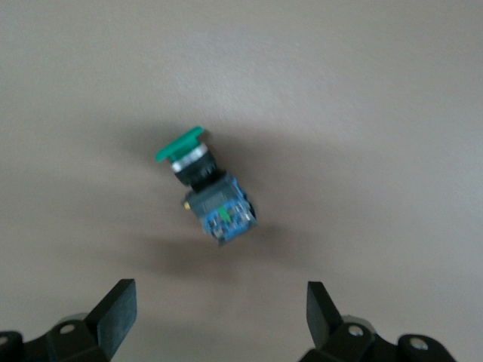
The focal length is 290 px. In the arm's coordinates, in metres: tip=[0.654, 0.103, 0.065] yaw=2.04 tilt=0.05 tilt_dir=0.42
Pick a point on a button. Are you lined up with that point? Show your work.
Button: pixel (207, 188)
Where the gripper would land: (229, 241)
Gap right in the picture ≈ -0.012 m
Gap up in the picture ≈ 0.049 m
Picture right, in the arm's axes = (cos(yaw), sin(yaw)) = (cos(2.04), sin(2.04)) = (-0.452, 0.892)
Picture up, in the arm's axes = (-sin(yaw), cos(yaw)) = (-0.892, -0.452)
Move = gap right × picture right + gap up × picture up = -0.012 × (-0.452, 0.892) + 0.049 × (-0.892, -0.452) = (-0.038, -0.033) m
Goal = tip + move = (0.654, 0.103) + (-0.038, -0.033) = (0.616, 0.070) m
Length of the move = √((-0.038)² + (-0.033)²) = 0.050 m
Lined up (within 0.02 m)? 0.050 ≥ 0.02, so no
